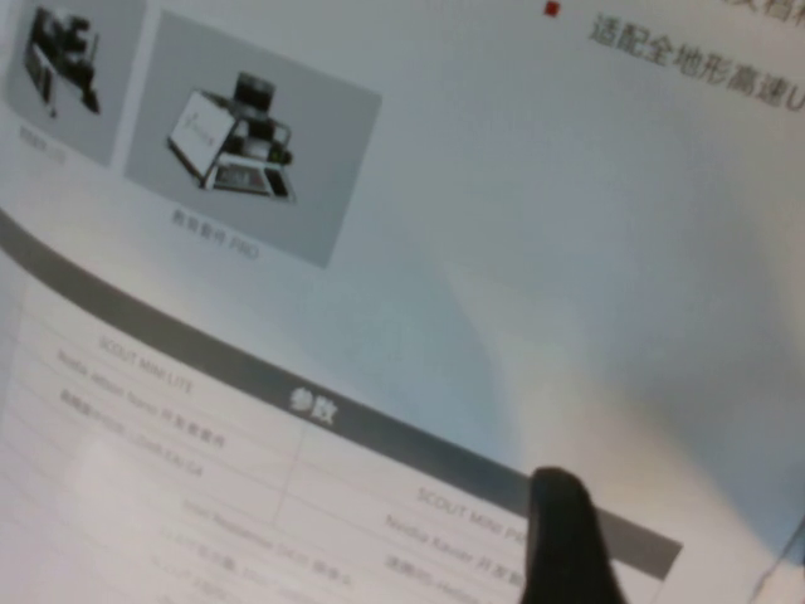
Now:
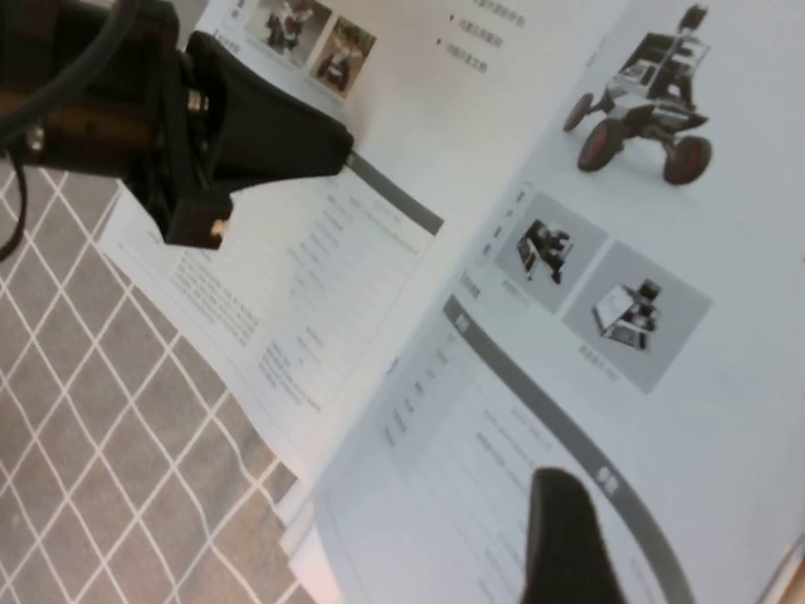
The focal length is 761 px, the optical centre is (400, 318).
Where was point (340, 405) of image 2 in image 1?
out of view
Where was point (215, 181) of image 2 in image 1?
out of view
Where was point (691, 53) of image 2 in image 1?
out of view
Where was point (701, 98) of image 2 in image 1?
out of view
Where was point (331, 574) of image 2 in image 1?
out of view
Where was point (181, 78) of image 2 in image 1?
out of view
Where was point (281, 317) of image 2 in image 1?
out of view
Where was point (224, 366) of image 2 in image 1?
out of view
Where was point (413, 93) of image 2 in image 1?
out of view
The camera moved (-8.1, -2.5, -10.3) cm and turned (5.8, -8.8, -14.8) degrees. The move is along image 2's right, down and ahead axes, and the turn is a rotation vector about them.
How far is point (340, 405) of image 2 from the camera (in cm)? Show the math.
In image 1: out of view, so can't triangulate
Depth ≈ 33.5 cm
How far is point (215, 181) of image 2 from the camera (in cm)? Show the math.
In image 1: out of view, so can't triangulate
Depth ≈ 29.5 cm
